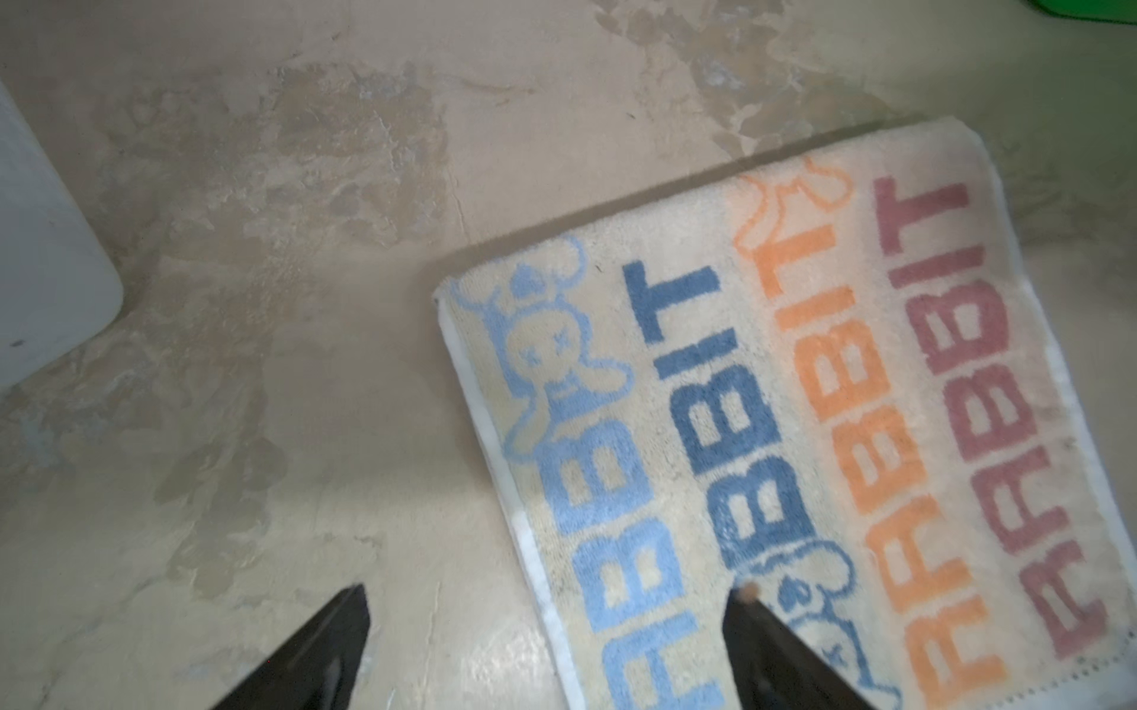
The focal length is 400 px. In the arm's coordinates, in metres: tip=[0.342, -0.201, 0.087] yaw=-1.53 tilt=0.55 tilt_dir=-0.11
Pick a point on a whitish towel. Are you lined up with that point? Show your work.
Whitish towel: pixel (764, 376)
Going straight down, the gripper lands at: (526, 488)
Error right in the picture ≈ 0.108 m
Error up in the picture ≈ 0.043 m
Picture right, in the arm's axes = (cos(yaw), sin(yaw)) = (cos(-1.53), sin(-1.53)) = (0.041, -0.999)
Picture up, in the arm's axes = (-sin(yaw), cos(yaw)) = (0.999, 0.041)
Move = error right × picture right + error up × picture up = 0.108 × (0.041, -0.999) + 0.043 × (0.999, 0.041) = (0.047, -0.106) m
New position = tip + move = (0.342, -0.201) + (0.047, -0.106) = (0.389, -0.307) m
Length of the move = √(0.047² + (-0.106)²) = 0.116 m
Lined up (within 0.02 m)? 0.116 ≥ 0.02, so no
